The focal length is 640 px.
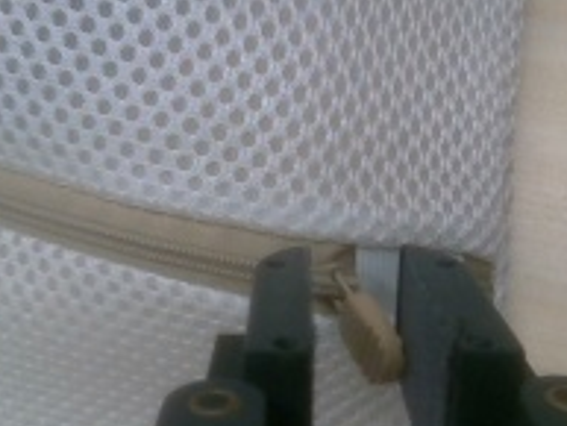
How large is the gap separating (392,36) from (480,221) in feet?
0.126

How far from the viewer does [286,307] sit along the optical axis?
8.4cm

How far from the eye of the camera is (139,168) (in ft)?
0.380

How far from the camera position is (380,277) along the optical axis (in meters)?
0.117

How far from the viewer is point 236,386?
0.072 meters

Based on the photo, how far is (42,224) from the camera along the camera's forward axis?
14.2 cm

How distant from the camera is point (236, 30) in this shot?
0.360 ft

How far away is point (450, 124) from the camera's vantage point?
123mm

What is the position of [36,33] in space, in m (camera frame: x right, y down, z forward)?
(-0.044, -0.032, 0.116)

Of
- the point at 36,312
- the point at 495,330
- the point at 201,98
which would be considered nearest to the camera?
the point at 495,330

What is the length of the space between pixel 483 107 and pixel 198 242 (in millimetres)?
63

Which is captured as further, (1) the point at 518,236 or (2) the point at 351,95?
(1) the point at 518,236

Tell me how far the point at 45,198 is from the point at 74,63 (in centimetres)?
3.8

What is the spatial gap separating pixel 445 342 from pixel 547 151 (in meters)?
0.090

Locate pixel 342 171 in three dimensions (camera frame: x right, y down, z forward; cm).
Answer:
(1.1, -0.7, 11.5)

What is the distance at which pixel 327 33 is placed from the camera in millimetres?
111

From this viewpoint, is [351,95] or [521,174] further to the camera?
[521,174]

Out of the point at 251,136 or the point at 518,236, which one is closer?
the point at 251,136

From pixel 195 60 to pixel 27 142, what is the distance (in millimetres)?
38

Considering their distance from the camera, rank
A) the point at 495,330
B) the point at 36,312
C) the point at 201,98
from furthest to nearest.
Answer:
the point at 36,312, the point at 201,98, the point at 495,330

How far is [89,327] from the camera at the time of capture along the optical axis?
0.139 meters

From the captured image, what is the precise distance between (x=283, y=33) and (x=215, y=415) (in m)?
0.067

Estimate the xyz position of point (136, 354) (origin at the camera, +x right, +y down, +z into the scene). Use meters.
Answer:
(-0.032, 0.030, 0.136)
